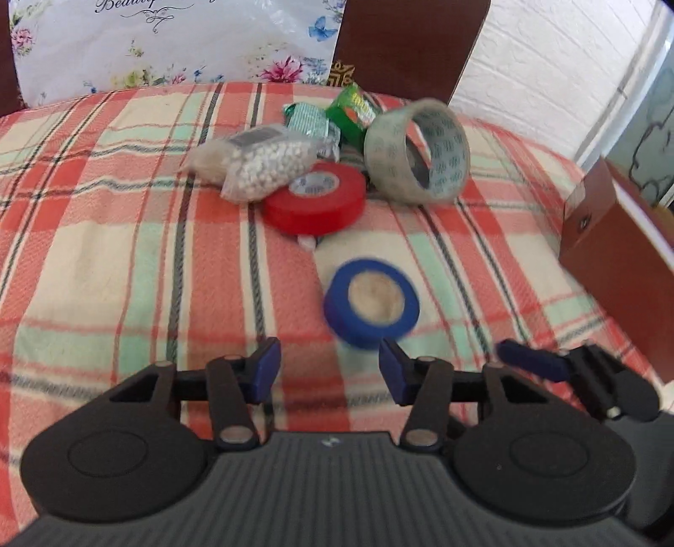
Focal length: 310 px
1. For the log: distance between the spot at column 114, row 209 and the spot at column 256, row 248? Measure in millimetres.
111 mm
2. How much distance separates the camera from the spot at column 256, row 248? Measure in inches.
8 in
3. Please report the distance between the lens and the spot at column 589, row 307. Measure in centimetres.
24 cm
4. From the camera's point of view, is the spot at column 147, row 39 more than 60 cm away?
nope
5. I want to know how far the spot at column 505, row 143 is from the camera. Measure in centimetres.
39 cm
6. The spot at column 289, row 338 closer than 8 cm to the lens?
nope
